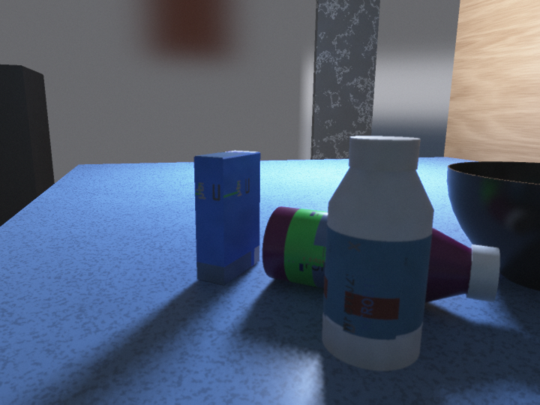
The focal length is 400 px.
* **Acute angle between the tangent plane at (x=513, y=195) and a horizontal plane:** 87°
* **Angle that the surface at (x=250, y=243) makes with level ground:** 90°
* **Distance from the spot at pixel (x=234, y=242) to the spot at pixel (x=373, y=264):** 119 mm
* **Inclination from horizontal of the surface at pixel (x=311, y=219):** 26°
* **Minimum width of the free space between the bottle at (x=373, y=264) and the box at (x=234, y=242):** 78 mm
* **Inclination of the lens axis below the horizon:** 12°
